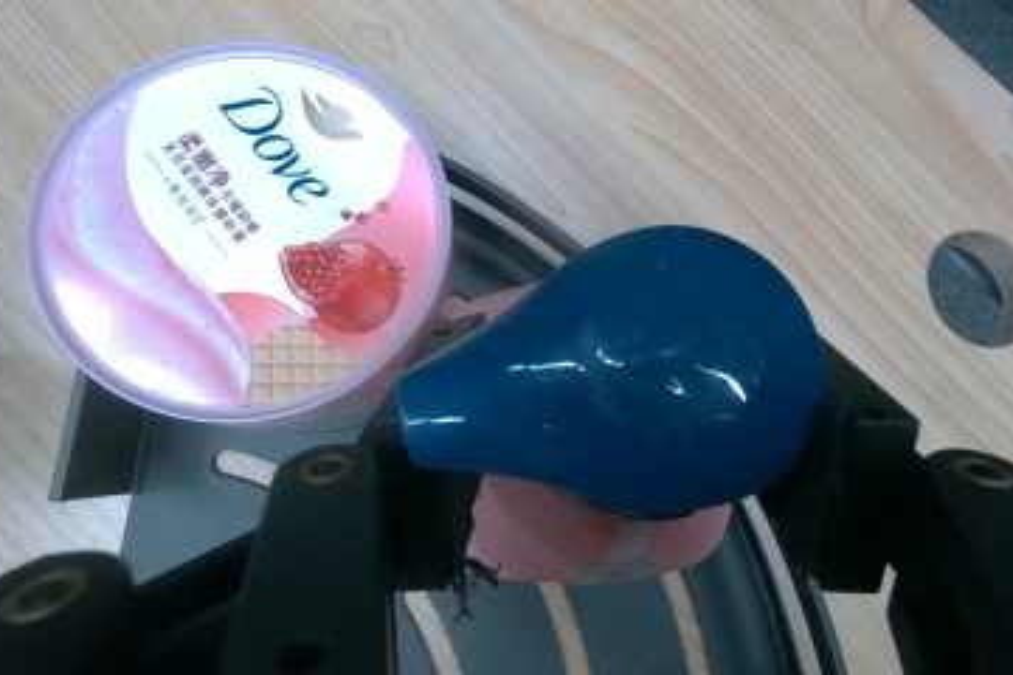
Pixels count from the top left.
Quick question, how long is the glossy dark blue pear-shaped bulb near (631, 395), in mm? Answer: ~52 millimetres
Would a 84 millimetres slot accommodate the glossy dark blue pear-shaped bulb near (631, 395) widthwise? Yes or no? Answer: Yes
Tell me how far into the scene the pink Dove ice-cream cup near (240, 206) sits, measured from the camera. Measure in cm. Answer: ~14 centimetres
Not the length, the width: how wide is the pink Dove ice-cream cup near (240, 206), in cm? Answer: ~9 centimetres
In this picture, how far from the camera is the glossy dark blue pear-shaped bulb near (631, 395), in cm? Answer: ~7 centimetres
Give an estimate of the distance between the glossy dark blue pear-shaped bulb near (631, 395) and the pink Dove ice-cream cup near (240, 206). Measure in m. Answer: ~0.12 metres
